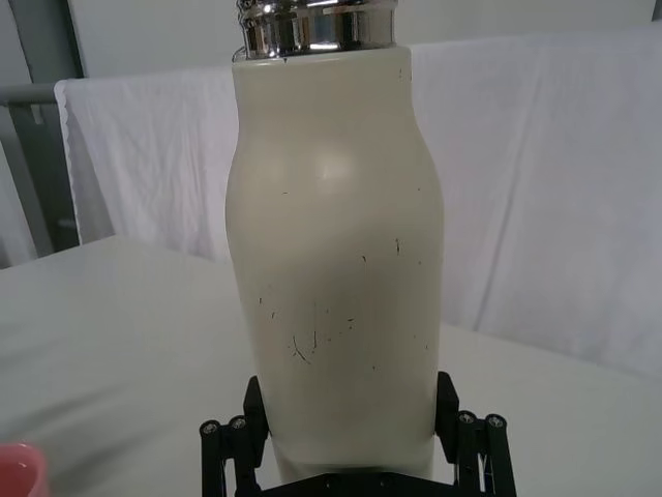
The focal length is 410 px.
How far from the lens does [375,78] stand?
0.095 m

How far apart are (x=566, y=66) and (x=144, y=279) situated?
2.017ft

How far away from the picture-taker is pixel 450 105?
457mm

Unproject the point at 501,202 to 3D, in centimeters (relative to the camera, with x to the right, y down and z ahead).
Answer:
(18.8, -5.9, 45.7)

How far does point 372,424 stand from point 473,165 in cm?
39.0

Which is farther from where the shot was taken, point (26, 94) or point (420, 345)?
point (26, 94)

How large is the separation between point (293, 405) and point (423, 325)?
0.168 feet

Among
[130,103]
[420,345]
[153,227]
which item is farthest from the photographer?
[153,227]

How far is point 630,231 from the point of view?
0.402 meters

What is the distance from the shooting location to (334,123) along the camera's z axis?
0.317 feet

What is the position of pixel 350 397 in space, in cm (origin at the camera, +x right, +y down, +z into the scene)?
(0.5, 4.5, 12.9)

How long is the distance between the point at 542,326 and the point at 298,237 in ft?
1.515

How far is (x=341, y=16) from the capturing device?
0.300ft

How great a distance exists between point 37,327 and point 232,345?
0.861 ft

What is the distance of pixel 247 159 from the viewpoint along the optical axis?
108 mm

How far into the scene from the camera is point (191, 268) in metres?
0.661

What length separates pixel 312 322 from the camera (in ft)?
0.382

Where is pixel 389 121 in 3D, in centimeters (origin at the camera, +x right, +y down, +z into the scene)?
(1.4, -3.3, 10.1)

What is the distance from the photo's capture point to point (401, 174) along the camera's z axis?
10.5 centimetres

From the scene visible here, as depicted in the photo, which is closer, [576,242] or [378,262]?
[378,262]

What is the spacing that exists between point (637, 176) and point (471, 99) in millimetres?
179

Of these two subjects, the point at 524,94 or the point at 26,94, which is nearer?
the point at 524,94

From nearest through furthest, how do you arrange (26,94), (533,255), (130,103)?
(533,255)
(130,103)
(26,94)
